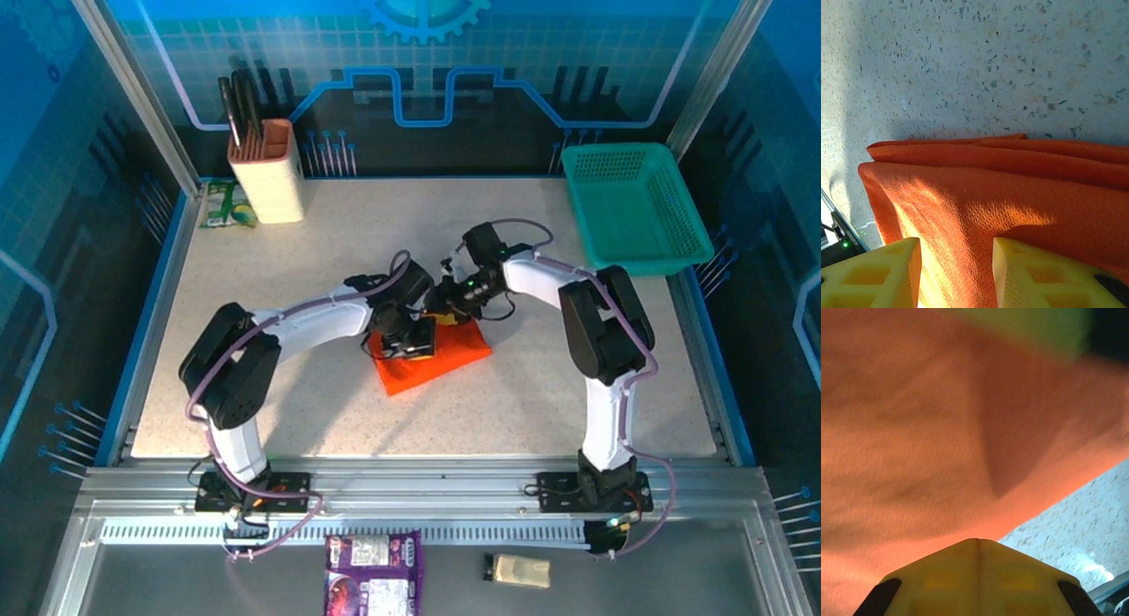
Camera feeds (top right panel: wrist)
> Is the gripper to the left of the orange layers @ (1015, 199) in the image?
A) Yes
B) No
A)
